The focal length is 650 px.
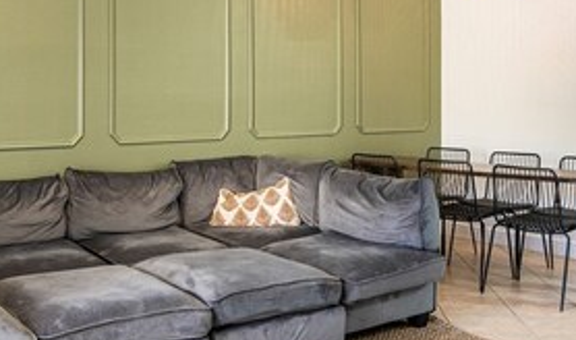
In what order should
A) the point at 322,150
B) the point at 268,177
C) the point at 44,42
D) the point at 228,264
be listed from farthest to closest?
the point at 322,150 > the point at 268,177 > the point at 44,42 > the point at 228,264

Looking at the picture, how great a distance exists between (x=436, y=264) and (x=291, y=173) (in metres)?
1.21

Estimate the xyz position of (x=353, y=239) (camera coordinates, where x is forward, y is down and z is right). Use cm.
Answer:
(412, 40, 37)

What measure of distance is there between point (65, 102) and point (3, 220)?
2.98 ft

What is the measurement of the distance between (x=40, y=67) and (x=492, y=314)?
3179mm

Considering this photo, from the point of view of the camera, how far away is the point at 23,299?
270cm

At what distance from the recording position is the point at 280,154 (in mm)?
5409

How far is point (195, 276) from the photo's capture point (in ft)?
10.2

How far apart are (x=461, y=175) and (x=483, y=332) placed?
143 cm

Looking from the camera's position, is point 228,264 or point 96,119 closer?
point 228,264

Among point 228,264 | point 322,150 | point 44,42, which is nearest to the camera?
point 228,264

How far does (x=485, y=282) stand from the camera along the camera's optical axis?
4.92 m

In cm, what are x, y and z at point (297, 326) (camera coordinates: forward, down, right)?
(328, 74, 3)

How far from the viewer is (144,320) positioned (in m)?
2.74

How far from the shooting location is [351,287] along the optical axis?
11.5 ft

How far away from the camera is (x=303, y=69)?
5464mm

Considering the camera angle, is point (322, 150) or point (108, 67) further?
point (322, 150)

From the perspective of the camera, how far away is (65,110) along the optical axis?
409 cm

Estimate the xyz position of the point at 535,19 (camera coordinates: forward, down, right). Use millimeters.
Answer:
(5876, -1314, 2100)

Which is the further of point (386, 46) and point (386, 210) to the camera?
point (386, 46)

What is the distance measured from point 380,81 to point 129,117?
2.58m

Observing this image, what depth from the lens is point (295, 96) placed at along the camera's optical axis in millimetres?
5430

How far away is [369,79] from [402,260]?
8.45 ft
